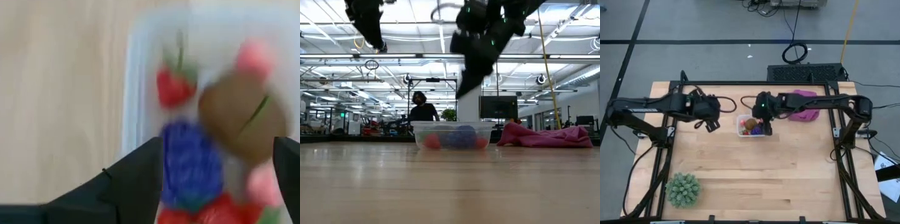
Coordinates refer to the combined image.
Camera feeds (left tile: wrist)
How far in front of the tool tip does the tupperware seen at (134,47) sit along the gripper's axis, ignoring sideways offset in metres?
Along the gripper's pointing direction, the tupperware seen at (134,47) lies ahead of the fingertips by 0.137 m.
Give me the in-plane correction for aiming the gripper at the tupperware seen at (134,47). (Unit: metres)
The horizontal and vertical correction to target the tupperware seen at (134,47) is 0.059 m left and 0.016 m up.
